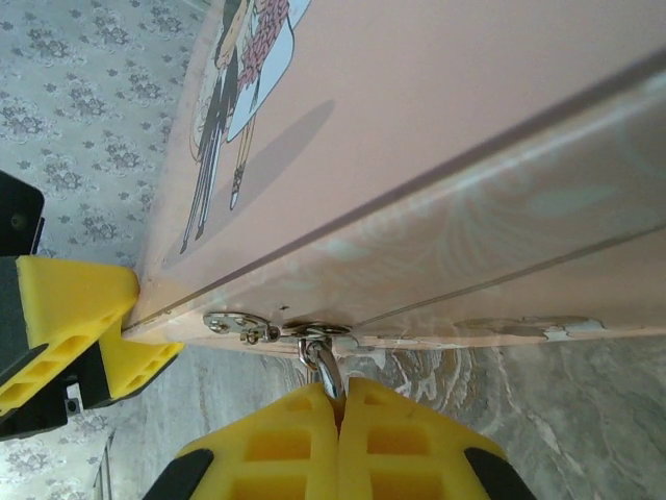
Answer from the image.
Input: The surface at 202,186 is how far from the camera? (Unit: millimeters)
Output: About 116 millimeters from the camera.
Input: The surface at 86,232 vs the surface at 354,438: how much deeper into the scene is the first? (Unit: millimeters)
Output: The surface at 86,232 is farther by 538 millimeters.
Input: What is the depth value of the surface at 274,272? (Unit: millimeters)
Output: The camera is 66 millimeters from the surface at 274,272.
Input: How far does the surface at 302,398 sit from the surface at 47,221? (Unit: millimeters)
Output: About 647 millimeters.
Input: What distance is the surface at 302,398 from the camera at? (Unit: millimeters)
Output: I'd say 83 millimeters.
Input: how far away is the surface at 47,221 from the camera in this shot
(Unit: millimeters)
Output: Its depth is about 580 millimeters.
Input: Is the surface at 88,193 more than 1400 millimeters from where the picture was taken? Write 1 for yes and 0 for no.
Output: 0
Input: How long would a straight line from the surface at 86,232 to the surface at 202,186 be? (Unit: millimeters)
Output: Roughly 592 millimeters in a straight line.
